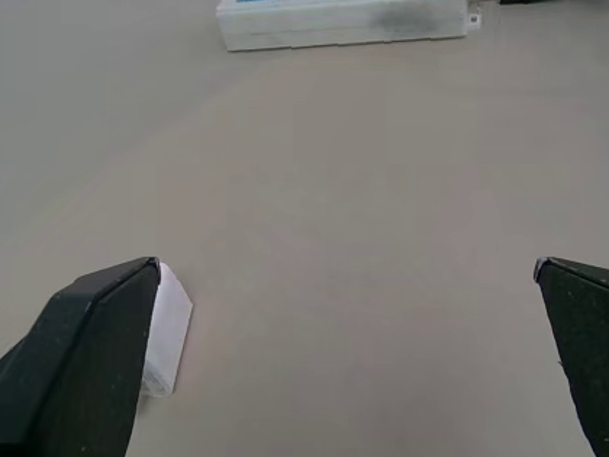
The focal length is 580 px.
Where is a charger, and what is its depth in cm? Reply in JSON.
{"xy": [171, 334], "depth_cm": 24.2}
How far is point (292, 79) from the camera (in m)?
0.38
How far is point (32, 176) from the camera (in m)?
0.37
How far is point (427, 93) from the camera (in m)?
0.34
